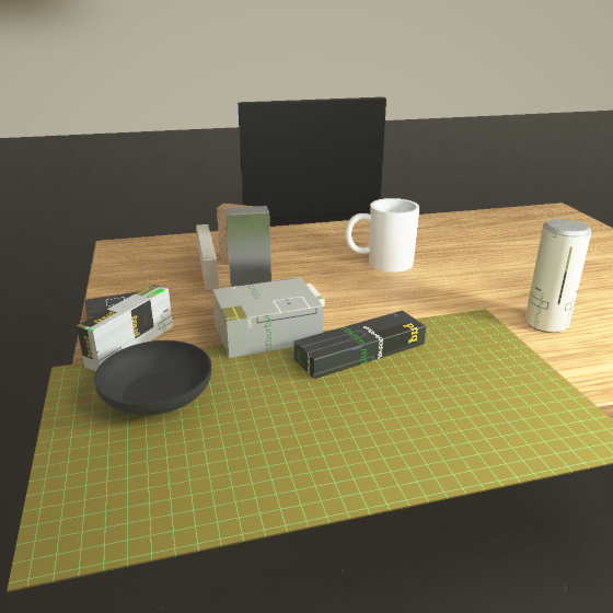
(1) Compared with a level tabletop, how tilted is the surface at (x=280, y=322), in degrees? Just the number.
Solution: 90
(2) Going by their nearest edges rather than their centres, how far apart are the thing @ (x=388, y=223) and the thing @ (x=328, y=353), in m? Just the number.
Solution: 0.17
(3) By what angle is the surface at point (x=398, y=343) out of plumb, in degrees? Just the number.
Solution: 0
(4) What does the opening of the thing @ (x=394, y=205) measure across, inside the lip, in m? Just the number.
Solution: 0.06
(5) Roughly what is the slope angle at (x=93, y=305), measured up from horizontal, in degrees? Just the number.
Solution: 0
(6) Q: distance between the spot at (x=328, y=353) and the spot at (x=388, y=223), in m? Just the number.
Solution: 0.30
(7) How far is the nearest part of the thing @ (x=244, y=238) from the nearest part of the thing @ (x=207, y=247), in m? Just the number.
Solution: 0.04
